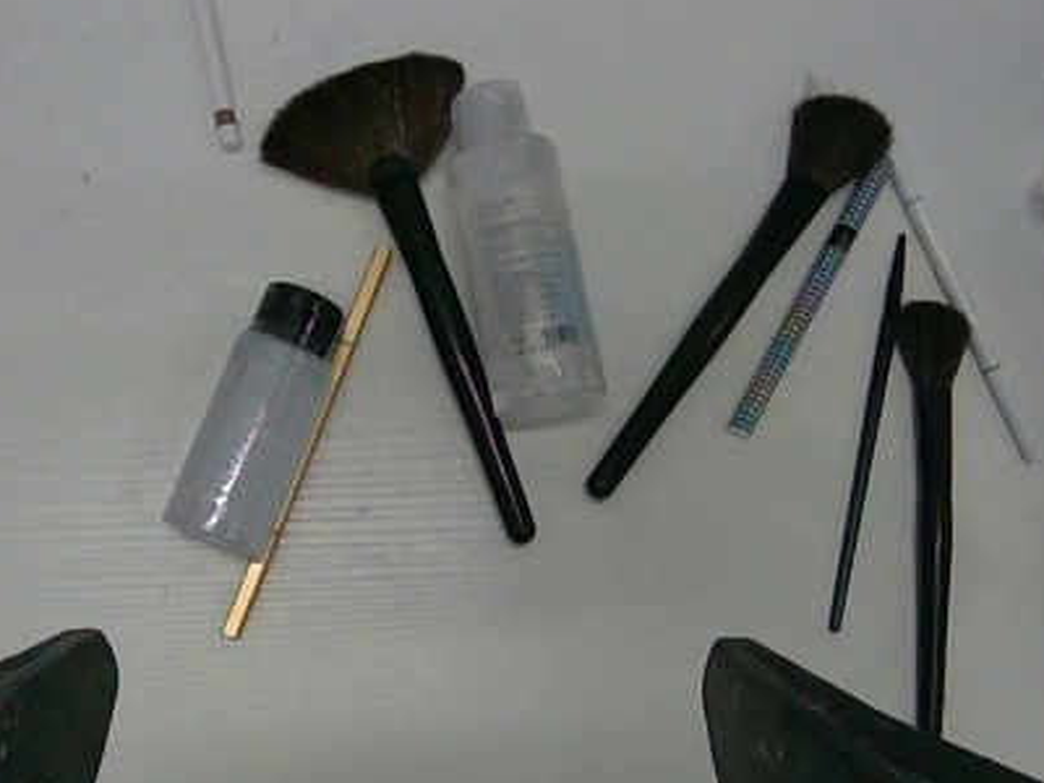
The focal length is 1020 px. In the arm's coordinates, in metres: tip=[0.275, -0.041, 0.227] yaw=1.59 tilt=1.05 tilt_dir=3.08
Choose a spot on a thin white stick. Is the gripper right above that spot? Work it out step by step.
Thin white stick: pixel (912, 202)
Going straight down, the gripper lands at: (352, 682)
Gap right in the image ≈ 0.219 m
Gap up in the image ≈ 0.190 m
Image right, in the arm's axes = (cos(yaw), sin(yaw)) = (cos(1.59), sin(1.59)) = (-0.019, 1.000)
Image up, in the arm's axes = (-sin(yaw), cos(yaw)) = (-1.000, -0.019)
Move = gap right × image right + gap up × image up = 0.219 × (-0.019, 1.000) + 0.190 × (-1.000, -0.019) = (-0.194, 0.215) m
Goal = tip + move = (0.275, -0.041) + (-0.194, 0.215) = (0.081, 0.174) m
Distance to move = √((-0.194)² + 0.215²) = 0.290 m
Lined up (within 0.02 m)? 0.290 ≥ 0.02, so no
